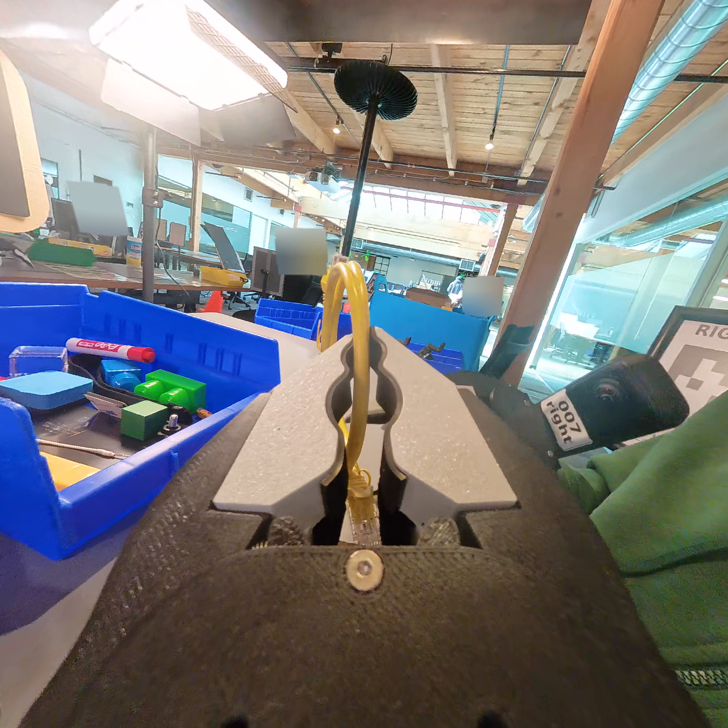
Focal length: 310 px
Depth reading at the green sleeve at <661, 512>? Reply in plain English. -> The distance from the camera to the green sleeve at <661, 512> is 23.3 centimetres.
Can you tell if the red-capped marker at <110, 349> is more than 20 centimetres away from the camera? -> Yes
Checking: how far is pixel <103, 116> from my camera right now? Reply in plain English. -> The photo places pixel <103, 116> at a depth of 481.6 centimetres.
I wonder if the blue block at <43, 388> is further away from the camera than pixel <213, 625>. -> Yes
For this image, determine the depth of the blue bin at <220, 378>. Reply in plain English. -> The distance between the lens and the blue bin at <220, 378> is 34.7 centimetres.
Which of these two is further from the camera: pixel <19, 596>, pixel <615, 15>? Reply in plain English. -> Of pixel <19, 596> and pixel <615, 15>, the one with the larger depth is pixel <615, 15>.
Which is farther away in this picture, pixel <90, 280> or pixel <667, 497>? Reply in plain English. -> From the camera's viewpoint, the farther of pixel <90, 280> and pixel <667, 497> is pixel <90, 280>.
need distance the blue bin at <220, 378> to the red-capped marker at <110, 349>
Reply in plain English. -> In the real scene, the blue bin at <220, 378> and the red-capped marker at <110, 349> are separated by 13.8 centimetres, point to point.
